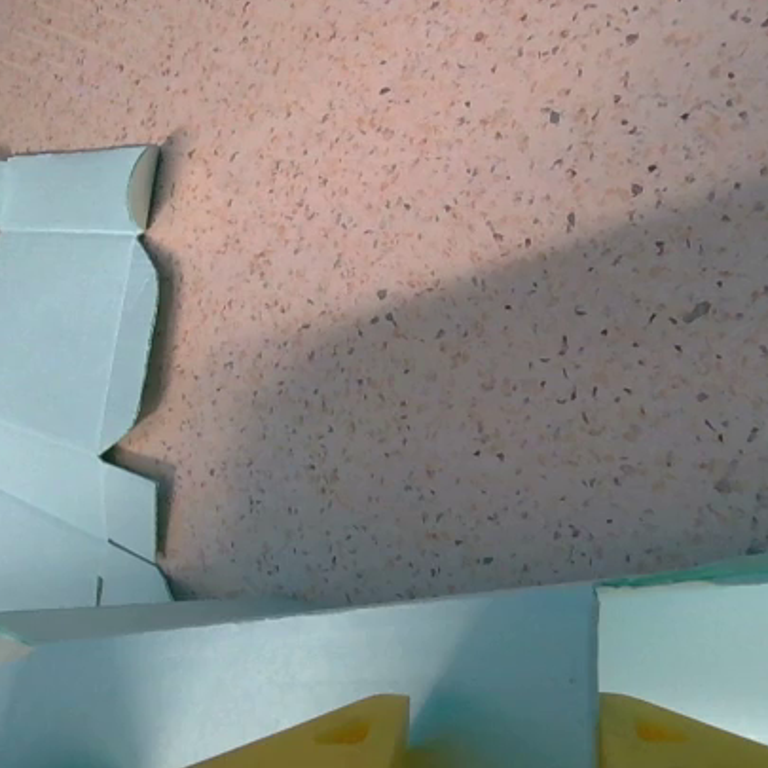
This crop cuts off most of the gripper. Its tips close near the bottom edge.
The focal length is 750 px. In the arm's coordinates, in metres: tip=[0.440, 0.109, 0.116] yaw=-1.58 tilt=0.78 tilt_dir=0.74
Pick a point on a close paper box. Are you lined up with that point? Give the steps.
Close paper box: pixel (19, 543)
Going straight down, the gripper lands at: (499, 732)
Gap right in the image ≈ -0.375 m
Gap up in the image ≈ 0.016 m
Image right, in the arm's axes = (cos(yaw), sin(yaw)) = (cos(-1.58), sin(-1.58)) = (-0.009, -1.000)
Image up, in the arm's axes = (-sin(yaw), cos(yaw)) = (1.000, -0.009)
Move = gap right · image right + gap up · image up = -0.375 · (-0.009, -1.000) + 0.016 · (1.000, -0.009) = (0.019, 0.375) m
Target = tip + move = (0.440, 0.109) + (0.019, 0.375) = (0.459, 0.484) m
Distance to move = √(0.019² + 0.375²) = 0.375 m
Lined up (within 0.02 m)? 0.375 ≥ 0.02, so no
